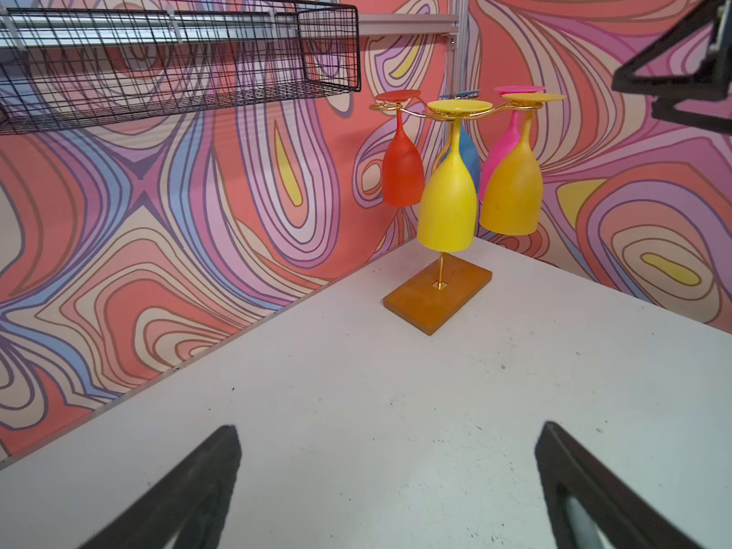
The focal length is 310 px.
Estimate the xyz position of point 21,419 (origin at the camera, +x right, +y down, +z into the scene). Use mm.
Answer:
(-493, 194, 475)

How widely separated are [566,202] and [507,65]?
307mm

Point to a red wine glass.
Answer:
(402,170)

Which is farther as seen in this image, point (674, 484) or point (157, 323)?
point (157, 323)

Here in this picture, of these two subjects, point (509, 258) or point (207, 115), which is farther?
point (509, 258)

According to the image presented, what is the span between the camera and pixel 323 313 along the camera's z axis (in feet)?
2.055

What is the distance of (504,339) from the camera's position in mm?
519

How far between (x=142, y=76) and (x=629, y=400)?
78.4 cm

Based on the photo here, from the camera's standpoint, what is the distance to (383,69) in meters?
0.643

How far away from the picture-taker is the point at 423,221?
428 mm

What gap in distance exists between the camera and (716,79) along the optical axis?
176 millimetres

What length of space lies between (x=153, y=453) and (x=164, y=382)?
0.405 feet

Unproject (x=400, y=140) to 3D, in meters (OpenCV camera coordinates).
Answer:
(0.062, -0.217, 0.525)

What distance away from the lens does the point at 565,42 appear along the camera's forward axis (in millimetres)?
544

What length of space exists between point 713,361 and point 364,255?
0.657 m

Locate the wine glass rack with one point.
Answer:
(435, 298)

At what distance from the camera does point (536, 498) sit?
1.099 ft

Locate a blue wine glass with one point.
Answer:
(470,157)

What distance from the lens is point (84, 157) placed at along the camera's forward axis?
42.4 centimetres

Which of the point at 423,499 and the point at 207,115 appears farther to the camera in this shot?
the point at 207,115
